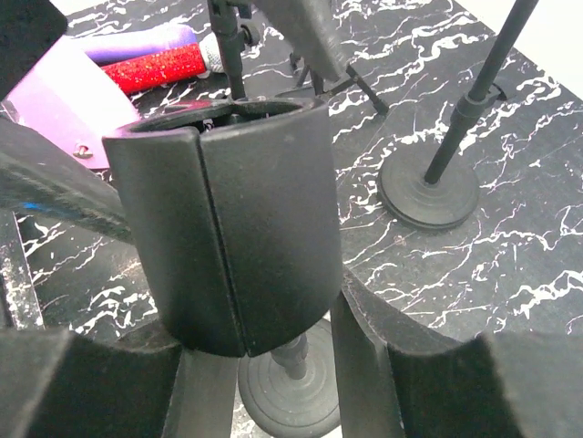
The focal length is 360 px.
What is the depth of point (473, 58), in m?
0.512
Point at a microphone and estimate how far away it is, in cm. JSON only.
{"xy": [137, 75], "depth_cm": 46.8}
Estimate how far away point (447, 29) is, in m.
0.541
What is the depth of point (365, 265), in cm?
38.0
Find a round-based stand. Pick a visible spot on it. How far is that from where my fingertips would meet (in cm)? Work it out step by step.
Where the fingertips would meet: at (288, 270), depth ≈ 14.9 cm
Round-based stand: at (428, 207), depth ≈ 39.0 cm
Forward = object depth - fingertip depth = 39.0 - 14.9 = 24.1 cm
Right of the fingertips ≈ 15.1 cm
Down from the fingertips ≈ -3.6 cm
Straight-line distance = sqrt(forward^2 + right^2 + down^2) = sqrt(24.1^2 + 15.1^2 + (-3.6)^2) = 28.7 cm
